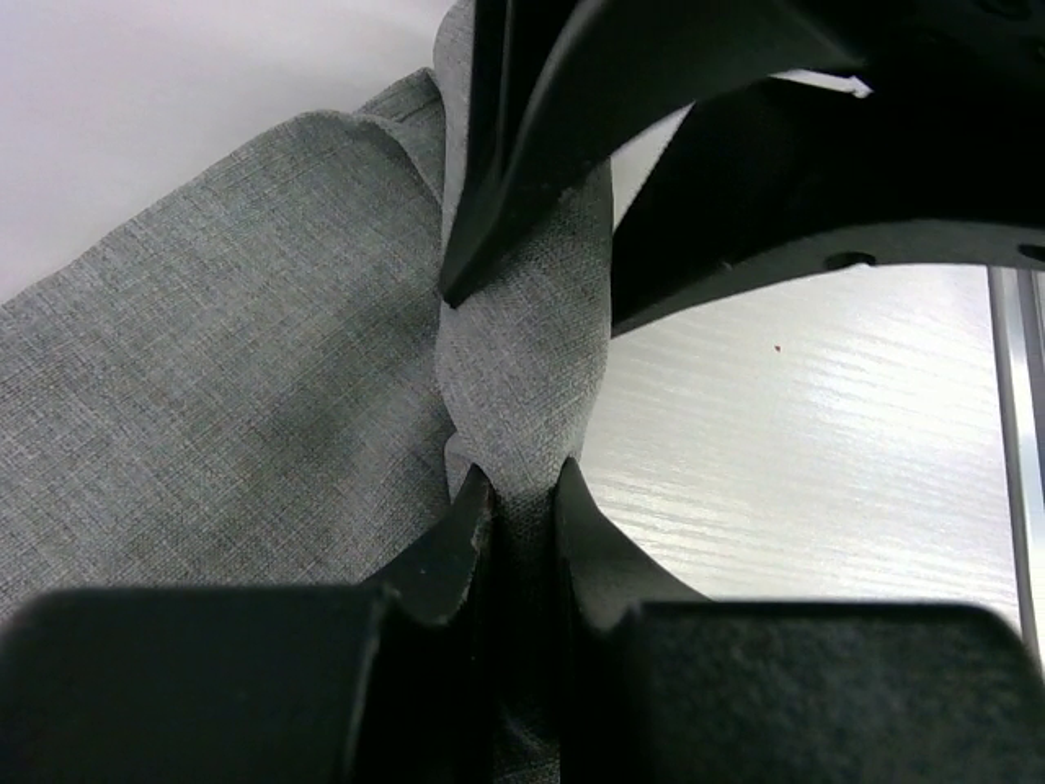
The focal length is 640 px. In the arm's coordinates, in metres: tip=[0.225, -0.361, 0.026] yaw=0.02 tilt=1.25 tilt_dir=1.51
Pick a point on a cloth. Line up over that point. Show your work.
Cloth: at (237, 391)
Spot straight below the gripper: (524, 474)
Error right in the picture ~ -0.069 m
Error up in the picture ~ 0.021 m
Picture right, in the arm's axes = (cos(yaw), sin(yaw)) = (cos(0.02), sin(0.02)) = (1.000, 0.020)
Picture up, in the arm's axes = (-sin(yaw), cos(yaw)) = (-0.020, 1.000)
Move = error right * picture right + error up * picture up = -0.069 * (1.000, 0.020) + 0.021 * (-0.020, 1.000) = (-0.069, 0.020) m
New position = tip + move = (0.225, -0.361) + (-0.069, 0.020) = (0.156, -0.341) m
Length of the move = sqrt((-0.069)**2 + 0.020**2) = 0.072 m
Lined up to begin with (within 0.02 m)? 0.072 >= 0.02, so no
